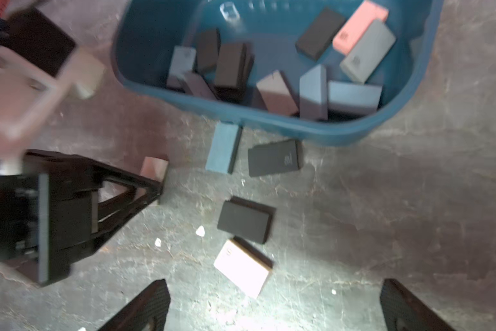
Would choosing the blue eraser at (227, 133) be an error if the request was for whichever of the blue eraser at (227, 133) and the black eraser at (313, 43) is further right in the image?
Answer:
Yes
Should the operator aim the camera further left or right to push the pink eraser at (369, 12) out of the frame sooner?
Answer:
Left
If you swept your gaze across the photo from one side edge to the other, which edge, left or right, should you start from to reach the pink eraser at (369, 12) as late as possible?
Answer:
Left
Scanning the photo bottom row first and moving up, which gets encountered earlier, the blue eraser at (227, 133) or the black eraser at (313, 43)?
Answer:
The blue eraser
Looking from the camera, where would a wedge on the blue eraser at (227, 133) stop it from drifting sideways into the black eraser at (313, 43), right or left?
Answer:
Right
